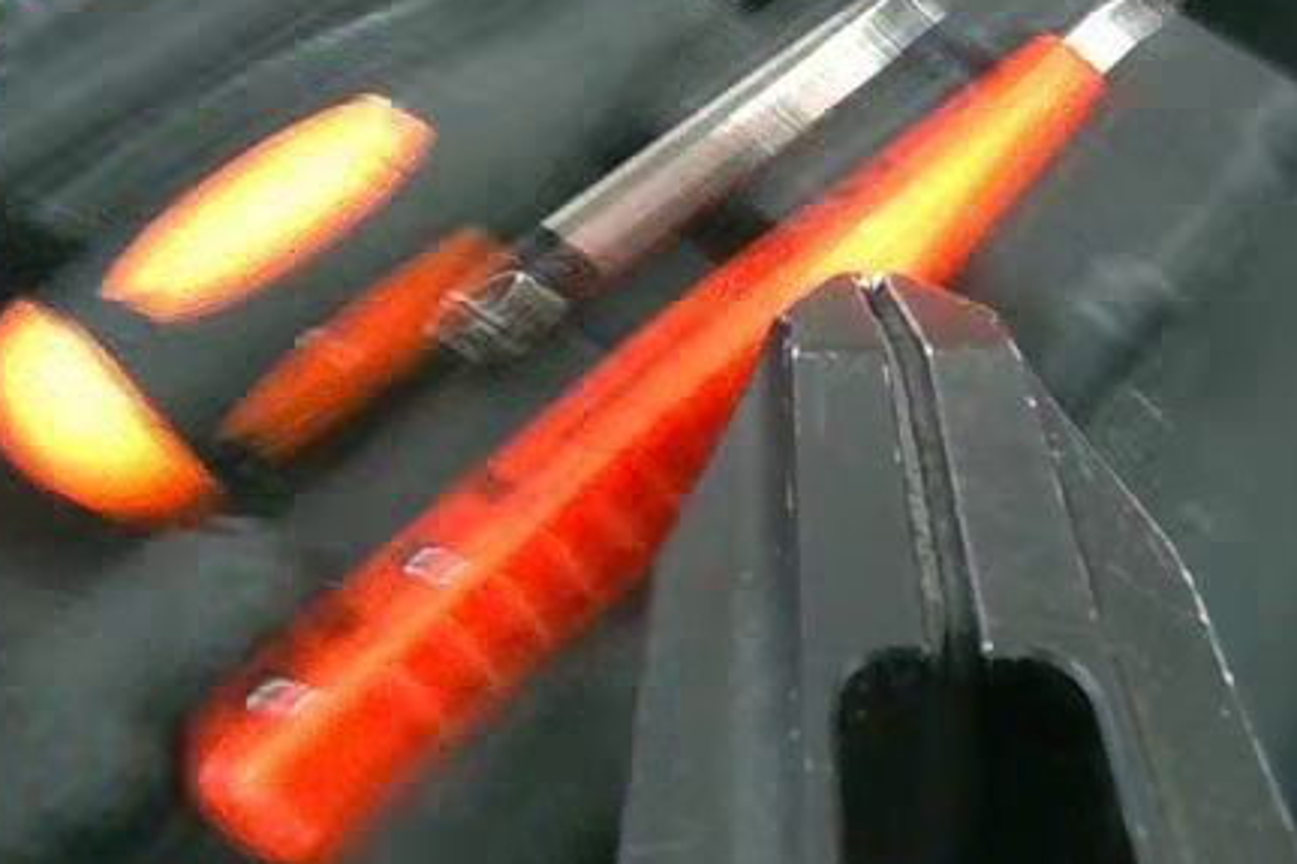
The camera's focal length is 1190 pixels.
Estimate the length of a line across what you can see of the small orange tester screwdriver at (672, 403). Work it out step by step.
Physical span ≈ 10.8 cm
Edges: (222, 830), (1062, 36)
Apparent span = √((1062 − 222)² + (830 − 36)²) = 1156 px
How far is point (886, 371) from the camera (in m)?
0.08
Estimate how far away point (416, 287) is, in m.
0.12
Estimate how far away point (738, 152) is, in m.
0.13
